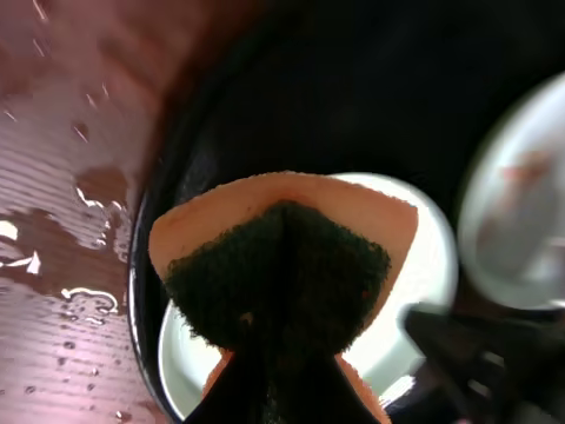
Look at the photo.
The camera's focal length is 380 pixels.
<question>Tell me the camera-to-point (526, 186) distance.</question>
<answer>26.2 cm</answer>
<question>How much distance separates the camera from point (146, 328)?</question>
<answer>19.0 cm</answer>
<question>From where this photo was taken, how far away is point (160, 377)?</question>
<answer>20.0 cm</answer>
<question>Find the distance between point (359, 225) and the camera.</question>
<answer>7.9 cm</answer>
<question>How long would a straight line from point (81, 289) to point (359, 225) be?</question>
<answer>16.0 cm</answer>
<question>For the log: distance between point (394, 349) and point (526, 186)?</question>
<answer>14.9 cm</answer>
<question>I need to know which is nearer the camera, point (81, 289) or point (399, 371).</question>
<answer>Point (81, 289)</answer>
